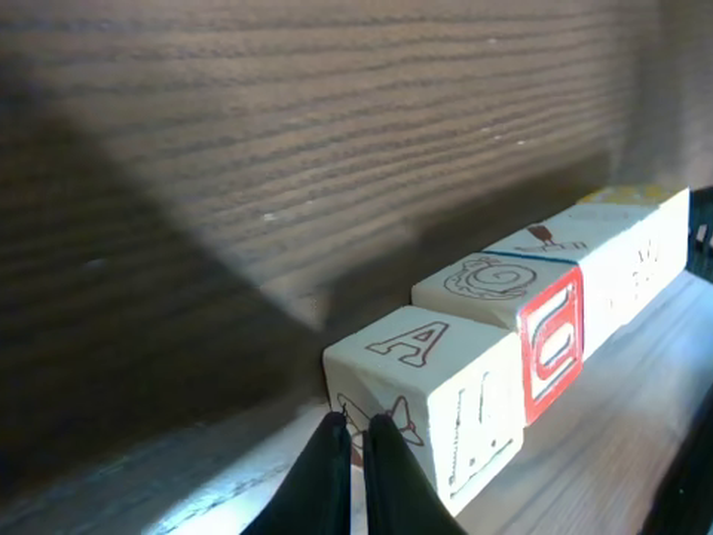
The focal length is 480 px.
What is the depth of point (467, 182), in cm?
13.4
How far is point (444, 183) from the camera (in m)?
0.13
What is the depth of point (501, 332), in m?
0.10
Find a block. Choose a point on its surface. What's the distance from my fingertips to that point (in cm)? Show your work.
Where the fingertips would meet: pixel (354, 439), depth ≈ 9.5 cm
Block: pixel (425, 369), depth ≈ 9.2 cm
Ahead = object depth - fingertip depth = 9.2 - 9.5 = -0.3 cm
Right of the fingertips ≈ 1.4 cm
Down from the fingertips ≈ -1.4 cm
Straight-line distance = √(ahead² + right² + down²) = √((-0.3)² + 1.4² + (-1.4)²) = 2.0 cm
